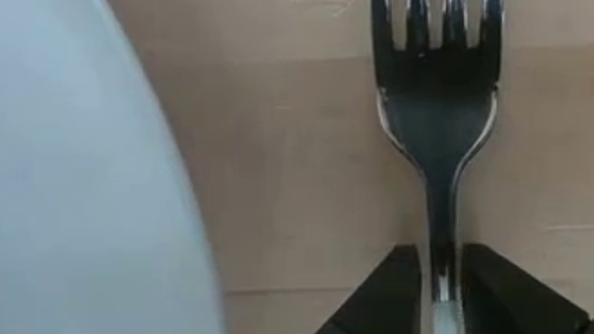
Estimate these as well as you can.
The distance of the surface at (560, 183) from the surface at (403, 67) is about 36 mm.
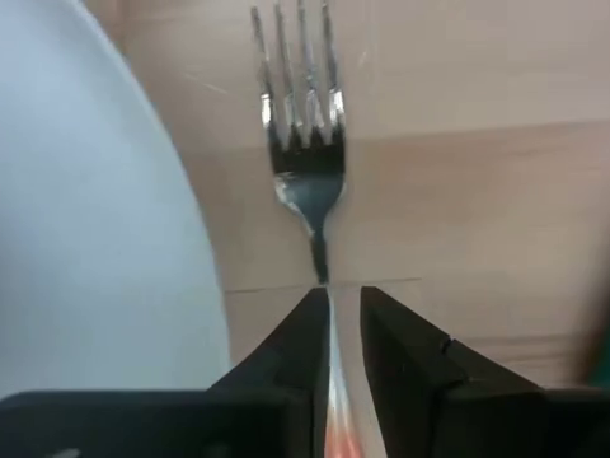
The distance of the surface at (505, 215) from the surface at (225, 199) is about 84 mm.
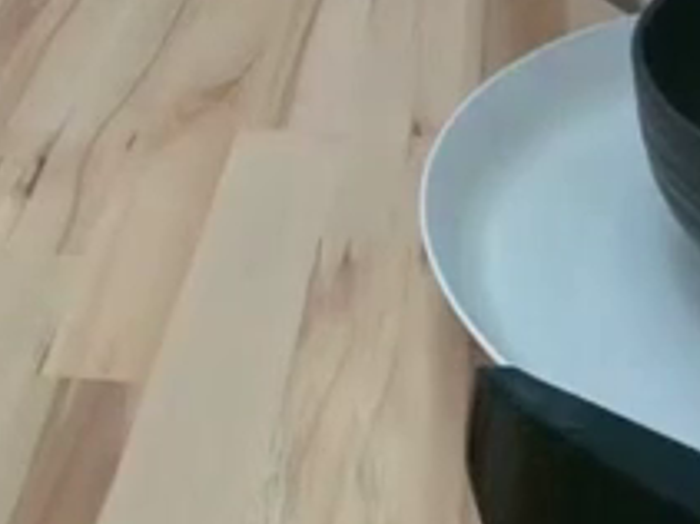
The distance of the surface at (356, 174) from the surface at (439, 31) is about 114 mm.
